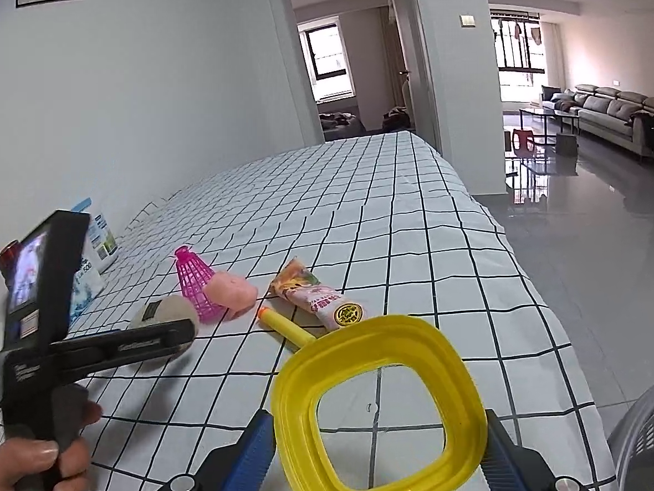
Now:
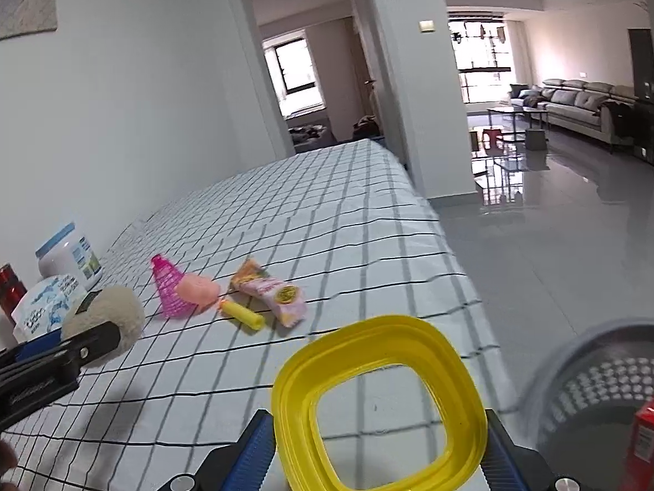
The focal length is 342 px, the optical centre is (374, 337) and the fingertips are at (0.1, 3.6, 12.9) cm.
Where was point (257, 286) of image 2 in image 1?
[308, 297]
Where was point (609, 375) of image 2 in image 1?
out of view
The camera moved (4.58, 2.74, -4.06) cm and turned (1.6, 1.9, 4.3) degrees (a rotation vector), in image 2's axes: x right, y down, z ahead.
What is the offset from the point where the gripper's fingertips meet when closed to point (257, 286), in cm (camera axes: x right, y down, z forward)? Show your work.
In image 1: (308, 297)
Lens distortion: too large to triangulate
Depth: about 29.6 cm
Right of the camera: about -10.6 cm
Down from the camera: about -4.7 cm
Offset = (right, down, depth) - fingertips = (-10.6, -4.7, 29.6) - (0.1, 3.6, 12.9) = (-10.7, -8.3, 16.7) cm
Would the fingertips close on that exact spot? no
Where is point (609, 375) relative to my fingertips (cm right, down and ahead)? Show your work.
In image 1: out of view, so can't triangulate
Depth: about 25.5 cm
Right of the camera: about 21.4 cm
Down from the camera: about 3.4 cm
Offset = (right, down, depth) - fingertips = (21.4, 3.4, 25.5) - (0.1, 3.6, 12.9) = (21.3, -0.2, 12.6) cm
Would the fingertips close on that exact spot? no
